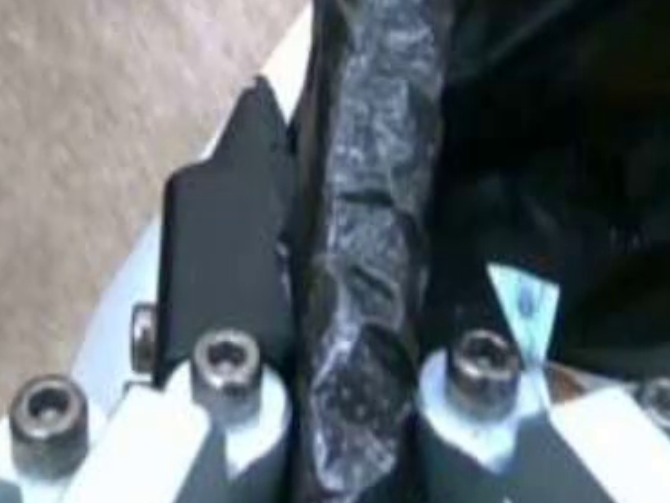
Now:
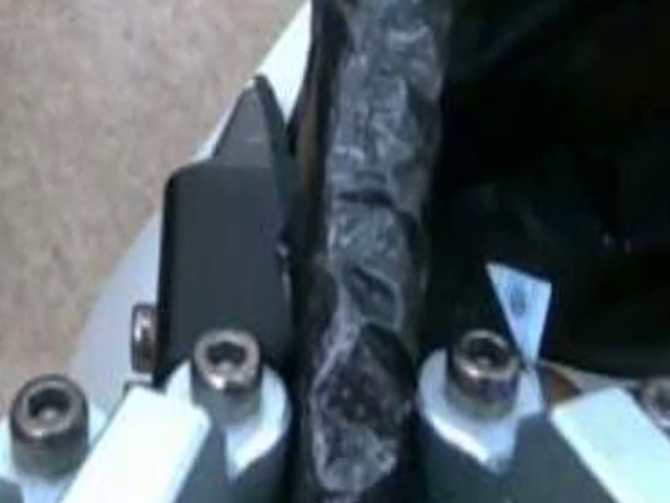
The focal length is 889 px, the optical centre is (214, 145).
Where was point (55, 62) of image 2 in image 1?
[162, 73]
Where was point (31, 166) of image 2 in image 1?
[141, 165]
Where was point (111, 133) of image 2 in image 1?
[212, 140]
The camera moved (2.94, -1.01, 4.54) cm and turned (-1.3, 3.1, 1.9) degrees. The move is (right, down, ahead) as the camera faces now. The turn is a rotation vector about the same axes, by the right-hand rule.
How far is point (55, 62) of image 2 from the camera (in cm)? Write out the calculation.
Same point in image 1: (162, 73)
Lens distortion: small, but non-square pixels can throw off triangulation
Depth by eye ≈ 55.2 cm
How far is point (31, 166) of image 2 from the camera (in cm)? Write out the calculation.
Same point in image 1: (141, 165)
Lens distortion: small
Corrected for the turn = (141, 165) rotated by (1.3, -3.1, -1.9) degrees = (93, 148)
Disparity in x = 93 - 31 = 62 px
Pixels from centre = 93 - 214 = -121 px
Depth = (focal length · move right - pixels from centre · move ahead) / disparity = (889 · 2.94 - (-121) · 4.54) / 62 = (2613.66 - (-549.34)) / 62 = 3163 / 62 = 51.0 cm
